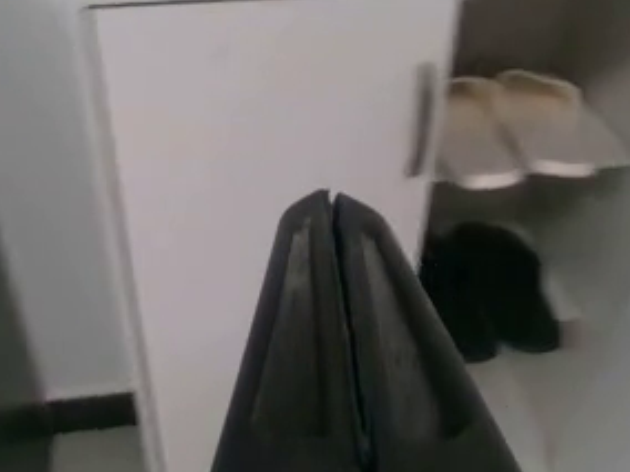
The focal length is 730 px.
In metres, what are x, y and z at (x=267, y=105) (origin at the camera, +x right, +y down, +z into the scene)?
(-0.036, -0.094, 0.522)

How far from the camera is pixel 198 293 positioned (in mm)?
611

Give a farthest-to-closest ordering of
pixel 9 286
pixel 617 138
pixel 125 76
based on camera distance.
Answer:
pixel 9 286, pixel 617 138, pixel 125 76

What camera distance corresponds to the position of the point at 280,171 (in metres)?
0.558

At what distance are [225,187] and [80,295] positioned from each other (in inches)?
18.21

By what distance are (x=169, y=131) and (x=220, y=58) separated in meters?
0.067

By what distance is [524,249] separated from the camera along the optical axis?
85.5 cm

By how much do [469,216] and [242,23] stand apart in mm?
531

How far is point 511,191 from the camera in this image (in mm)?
944

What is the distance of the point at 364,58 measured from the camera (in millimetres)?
516

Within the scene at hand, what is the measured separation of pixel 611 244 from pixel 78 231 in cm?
60.9

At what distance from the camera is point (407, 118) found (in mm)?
550

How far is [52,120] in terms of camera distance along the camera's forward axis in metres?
0.785

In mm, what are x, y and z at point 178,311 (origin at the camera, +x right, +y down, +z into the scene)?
(-120, 66, 619)

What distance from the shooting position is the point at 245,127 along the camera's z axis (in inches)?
20.83

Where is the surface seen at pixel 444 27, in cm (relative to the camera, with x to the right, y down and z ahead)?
(9.0, -14.6, 51.3)

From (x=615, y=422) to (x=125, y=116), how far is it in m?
0.616

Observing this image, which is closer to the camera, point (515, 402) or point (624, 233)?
point (624, 233)

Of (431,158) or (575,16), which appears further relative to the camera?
(575,16)

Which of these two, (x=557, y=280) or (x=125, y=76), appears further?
(x=557, y=280)

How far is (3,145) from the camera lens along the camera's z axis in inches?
31.16

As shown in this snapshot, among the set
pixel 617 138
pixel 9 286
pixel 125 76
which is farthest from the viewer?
pixel 9 286

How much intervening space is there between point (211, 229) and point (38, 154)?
1.108ft
